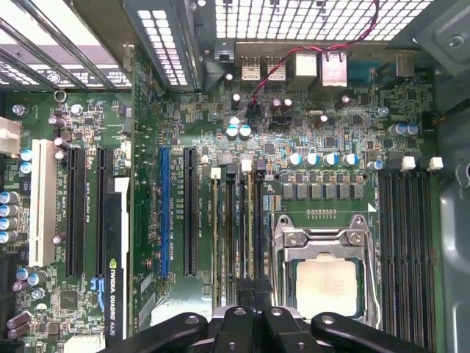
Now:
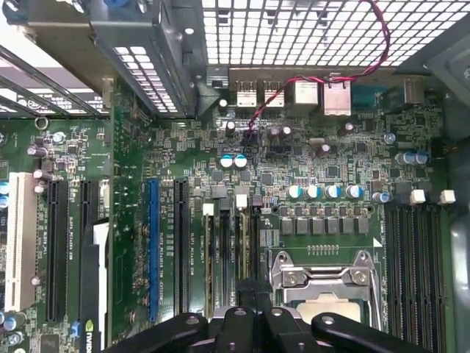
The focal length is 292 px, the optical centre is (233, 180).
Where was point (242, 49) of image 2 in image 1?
[248, 22]
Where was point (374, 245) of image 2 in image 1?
[369, 210]
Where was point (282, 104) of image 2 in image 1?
[283, 78]
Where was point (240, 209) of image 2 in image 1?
[245, 174]
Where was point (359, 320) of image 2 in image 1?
[355, 277]
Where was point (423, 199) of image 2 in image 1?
[413, 165]
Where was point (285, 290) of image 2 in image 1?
[286, 249]
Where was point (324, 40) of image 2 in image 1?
[322, 12]
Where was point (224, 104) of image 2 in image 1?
[230, 77]
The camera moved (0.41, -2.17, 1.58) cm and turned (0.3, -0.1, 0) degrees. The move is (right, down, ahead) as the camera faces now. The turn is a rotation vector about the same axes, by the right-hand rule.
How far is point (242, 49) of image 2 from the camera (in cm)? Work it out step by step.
Match in image 1: (248, 22)
Lens distortion: small
Without the rotation = (248, 22) rotated by (-0.3, 0.1, 0) degrees = (248, 24)
Shift in y = 24 − 49 = -25 px
Pixels from centre = 24 − 180 = -156 px
Depth = (focal length × move down − pixels from centre × move ahead) ÷ shift = (292 × (-2.17) − (-156) × 1.58) ÷ (-25) = (-633.64 − (-246.48)) ÷ (-25) = -387.16 ÷ (-25) = 15.5 cm
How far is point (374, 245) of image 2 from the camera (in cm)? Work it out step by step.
Match in image 1: (369, 210)
Lens distortion: small
Without the rotation = (369, 210) rotated by (-0.3, 0.1, 0) degrees = (370, 212)
Shift in y = 212 − 245 = -33 px
Pixels from centre = 212 − 180 = 32 px
Depth = (focal length × move down − pixels from centre × move ahead) ÷ shift = (292 × (-2.17) − 32 × 1.58) ÷ (-33) = (-633.64 − 50.56) ÷ (-33) = -684.2 ÷ (-33) = 20.7 cm
